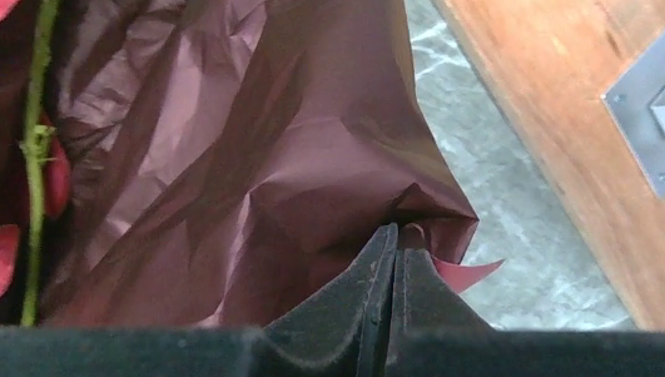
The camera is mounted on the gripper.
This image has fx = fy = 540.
Taking depth into account, the spot at (1, 229) and the spot at (74, 64) are 0.078 m apart.
Taking depth into account, the spot at (630, 321) and the spot at (586, 172) are 0.137 m apart.
Taking depth into account, the spot at (546, 127) and the spot at (102, 99) are 0.257 m apart.
The distance from the camera to the spot at (586, 172) is 0.355 m.
Of the spot at (546, 127) and the spot at (33, 279), the one nearer the lens is the spot at (33, 279).
